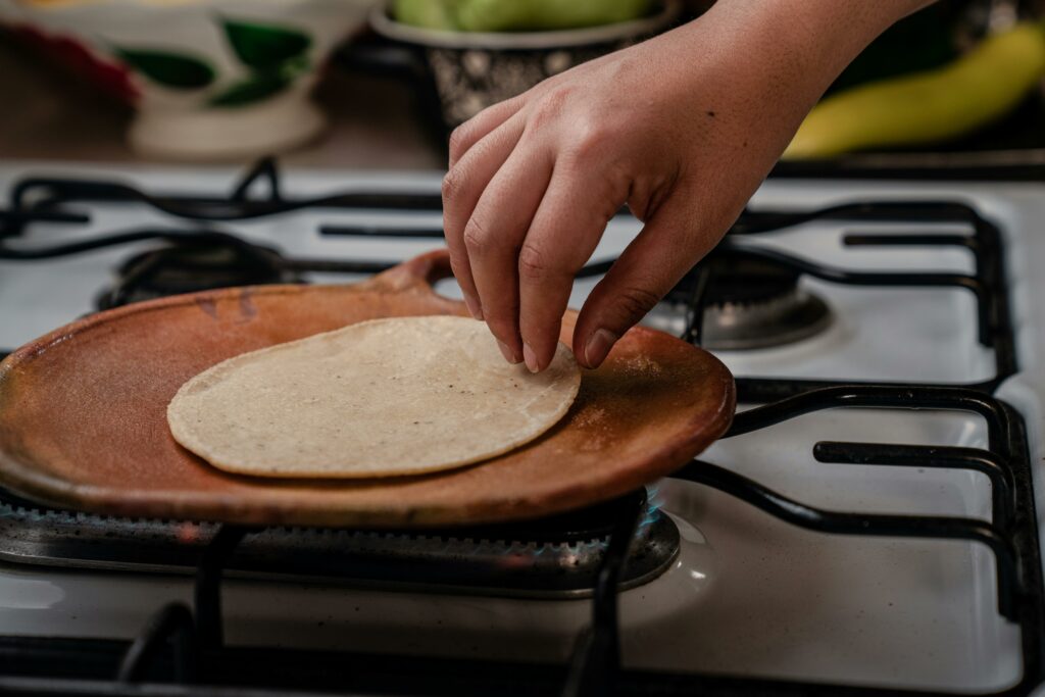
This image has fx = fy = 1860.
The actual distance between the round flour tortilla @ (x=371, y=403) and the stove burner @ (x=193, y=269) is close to 8 inches.
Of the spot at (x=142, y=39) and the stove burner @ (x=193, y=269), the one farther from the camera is the spot at (x=142, y=39).
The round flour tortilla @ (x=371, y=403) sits 26 inches from the camera.
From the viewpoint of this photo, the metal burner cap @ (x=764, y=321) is 32 inches away.
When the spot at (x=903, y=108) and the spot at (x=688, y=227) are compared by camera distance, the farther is the spot at (x=903, y=108).
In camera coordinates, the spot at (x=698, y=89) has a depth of 24 inches.
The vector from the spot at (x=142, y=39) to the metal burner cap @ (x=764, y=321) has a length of 16 inches.
